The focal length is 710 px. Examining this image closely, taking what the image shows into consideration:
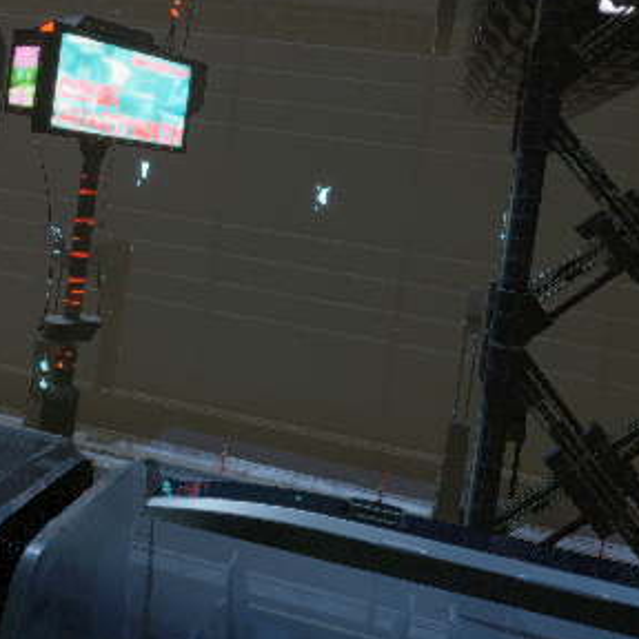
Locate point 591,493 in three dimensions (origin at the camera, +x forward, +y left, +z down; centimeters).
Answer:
(979, -340, 207)

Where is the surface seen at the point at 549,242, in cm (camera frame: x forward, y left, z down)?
(2139, -674, -242)

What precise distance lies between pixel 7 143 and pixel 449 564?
2256 cm

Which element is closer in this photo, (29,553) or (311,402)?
(29,553)

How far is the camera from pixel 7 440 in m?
18.7

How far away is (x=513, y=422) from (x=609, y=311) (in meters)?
12.9

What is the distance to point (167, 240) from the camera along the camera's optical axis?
23.1 m

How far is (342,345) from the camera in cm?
2261

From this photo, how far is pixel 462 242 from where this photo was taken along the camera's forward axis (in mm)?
21730

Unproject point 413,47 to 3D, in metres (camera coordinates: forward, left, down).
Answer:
(21.07, -2.93, -8.48)

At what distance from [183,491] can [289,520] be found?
958mm

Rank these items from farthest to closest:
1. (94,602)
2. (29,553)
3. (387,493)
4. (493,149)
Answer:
1. (493,149)
2. (387,493)
3. (94,602)
4. (29,553)

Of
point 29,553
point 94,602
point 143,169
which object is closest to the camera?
point 29,553

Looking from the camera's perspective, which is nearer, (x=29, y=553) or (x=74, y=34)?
(x=29, y=553)

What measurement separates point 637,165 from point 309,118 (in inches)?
380

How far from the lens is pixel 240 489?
20.4 ft

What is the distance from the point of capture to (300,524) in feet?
19.2

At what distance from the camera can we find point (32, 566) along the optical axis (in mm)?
5505

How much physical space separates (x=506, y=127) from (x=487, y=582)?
689 inches

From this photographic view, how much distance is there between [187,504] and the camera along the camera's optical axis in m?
5.99

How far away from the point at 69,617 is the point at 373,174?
56.7ft

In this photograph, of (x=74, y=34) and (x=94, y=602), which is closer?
(x=94, y=602)

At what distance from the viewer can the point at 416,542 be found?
5780 mm
